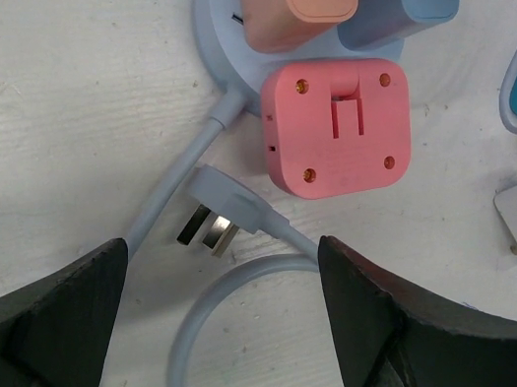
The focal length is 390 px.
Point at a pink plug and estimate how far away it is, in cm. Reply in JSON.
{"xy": [335, 115], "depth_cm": 15.8}
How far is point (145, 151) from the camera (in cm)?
17.8
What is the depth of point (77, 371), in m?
0.101
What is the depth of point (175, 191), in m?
0.183
